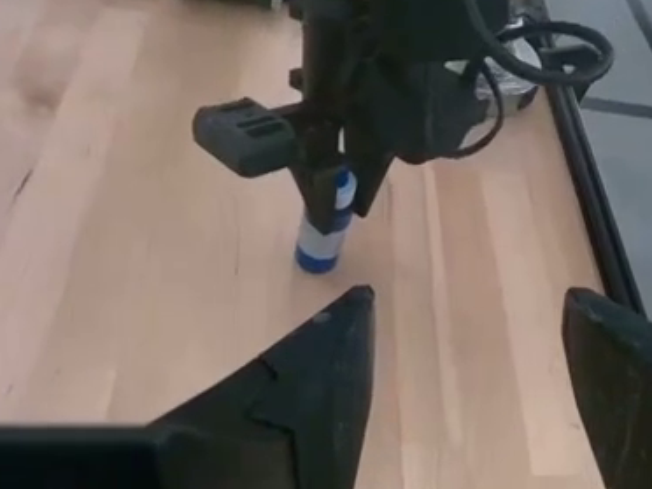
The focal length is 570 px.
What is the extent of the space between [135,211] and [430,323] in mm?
245

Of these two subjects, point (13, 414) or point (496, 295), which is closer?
point (13, 414)

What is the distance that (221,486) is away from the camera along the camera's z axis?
0.048m

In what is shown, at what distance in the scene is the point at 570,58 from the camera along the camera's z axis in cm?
61.8

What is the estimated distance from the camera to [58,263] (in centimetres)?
43.5

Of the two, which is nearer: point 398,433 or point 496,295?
point 398,433

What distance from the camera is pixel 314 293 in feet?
1.451

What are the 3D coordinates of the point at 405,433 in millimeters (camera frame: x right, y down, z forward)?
(55, 129, 389)

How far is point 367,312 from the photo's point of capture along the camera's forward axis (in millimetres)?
98

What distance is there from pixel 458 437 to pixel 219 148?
0.251m

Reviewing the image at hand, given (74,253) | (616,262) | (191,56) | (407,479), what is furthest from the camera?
(191,56)

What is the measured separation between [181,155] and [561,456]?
0.385 metres

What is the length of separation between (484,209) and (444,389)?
18.1 centimetres

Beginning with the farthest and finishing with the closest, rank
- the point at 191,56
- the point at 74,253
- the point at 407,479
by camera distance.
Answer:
the point at 191,56, the point at 74,253, the point at 407,479

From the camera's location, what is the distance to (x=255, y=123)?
0.300 metres

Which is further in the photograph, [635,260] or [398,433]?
[635,260]

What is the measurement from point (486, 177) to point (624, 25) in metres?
2.283

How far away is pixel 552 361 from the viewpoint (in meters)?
0.431

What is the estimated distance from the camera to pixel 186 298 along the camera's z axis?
43.0 cm

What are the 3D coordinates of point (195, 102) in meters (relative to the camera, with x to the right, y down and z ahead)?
(-0.117, -0.130, 0.540)

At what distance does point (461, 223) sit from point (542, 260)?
79 millimetres

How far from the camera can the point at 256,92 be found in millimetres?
559

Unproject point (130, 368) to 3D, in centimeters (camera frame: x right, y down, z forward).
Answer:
(-12.6, 8.1, 39.7)
